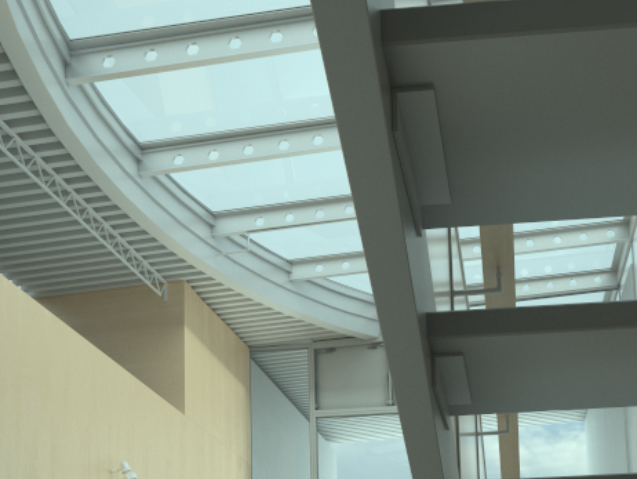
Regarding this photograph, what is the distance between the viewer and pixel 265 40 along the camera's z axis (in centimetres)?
881

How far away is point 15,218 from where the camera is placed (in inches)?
422

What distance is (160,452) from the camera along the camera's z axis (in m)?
11.0

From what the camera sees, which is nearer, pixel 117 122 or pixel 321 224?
pixel 117 122

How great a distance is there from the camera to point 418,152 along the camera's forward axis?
143 cm

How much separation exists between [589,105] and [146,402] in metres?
9.77

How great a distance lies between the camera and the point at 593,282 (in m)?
14.8

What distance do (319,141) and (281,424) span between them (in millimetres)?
5168

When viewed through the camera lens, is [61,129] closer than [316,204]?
Yes

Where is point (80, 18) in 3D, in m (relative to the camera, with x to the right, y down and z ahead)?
(-1.59, -1.43, 8.66)

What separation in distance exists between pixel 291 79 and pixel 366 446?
6192 mm

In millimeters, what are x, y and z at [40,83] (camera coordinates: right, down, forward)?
(-1807, -967, 8330)

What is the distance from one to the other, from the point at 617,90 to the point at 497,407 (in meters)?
0.83

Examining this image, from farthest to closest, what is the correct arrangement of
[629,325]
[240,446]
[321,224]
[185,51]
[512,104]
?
[240,446], [321,224], [185,51], [629,325], [512,104]

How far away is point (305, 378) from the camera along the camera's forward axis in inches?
590

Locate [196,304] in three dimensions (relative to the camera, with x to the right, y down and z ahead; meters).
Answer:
(-1.30, 0.71, 12.87)

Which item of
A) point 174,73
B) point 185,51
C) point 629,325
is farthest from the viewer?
point 174,73

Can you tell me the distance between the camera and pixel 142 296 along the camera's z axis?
12.5 metres

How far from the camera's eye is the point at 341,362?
15.0m

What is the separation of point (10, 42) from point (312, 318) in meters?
6.72

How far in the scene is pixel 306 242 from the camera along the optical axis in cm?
1314

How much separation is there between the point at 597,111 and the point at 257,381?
45.7ft

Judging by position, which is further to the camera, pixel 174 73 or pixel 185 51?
pixel 174 73
